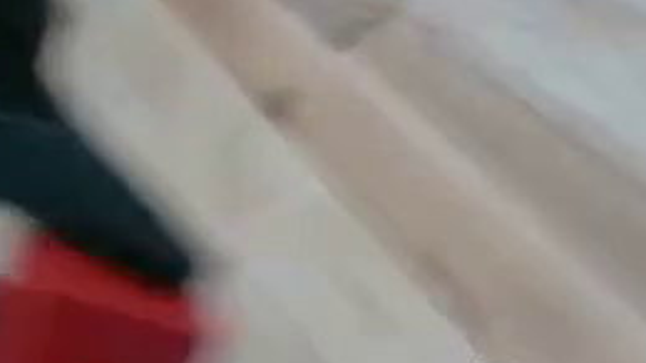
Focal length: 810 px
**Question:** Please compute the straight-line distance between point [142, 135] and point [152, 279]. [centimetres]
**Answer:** Estimated: 31.1 centimetres.

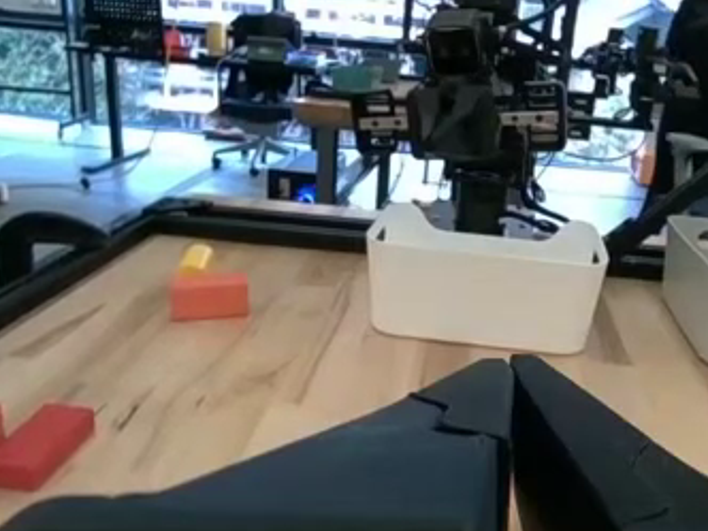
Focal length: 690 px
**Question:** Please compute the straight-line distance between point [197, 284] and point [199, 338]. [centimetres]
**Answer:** Estimated: 5.2 centimetres.

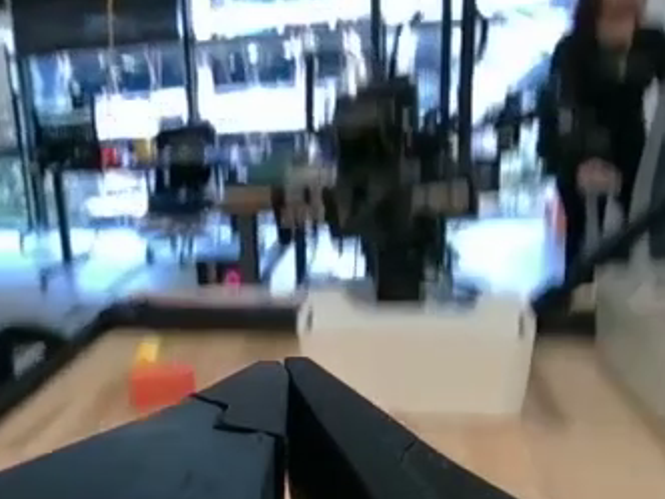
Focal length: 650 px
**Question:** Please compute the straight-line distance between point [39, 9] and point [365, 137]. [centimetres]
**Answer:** Estimated: 461.5 centimetres.

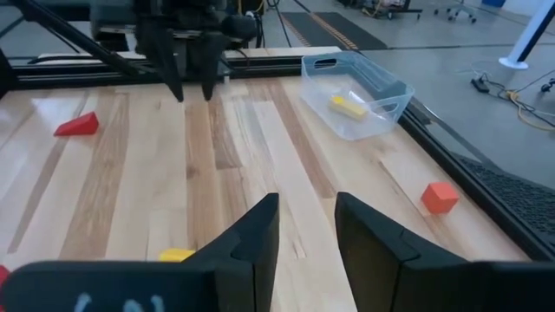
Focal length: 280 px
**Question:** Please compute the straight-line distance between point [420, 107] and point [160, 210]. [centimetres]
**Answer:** Estimated: 272.0 centimetres.

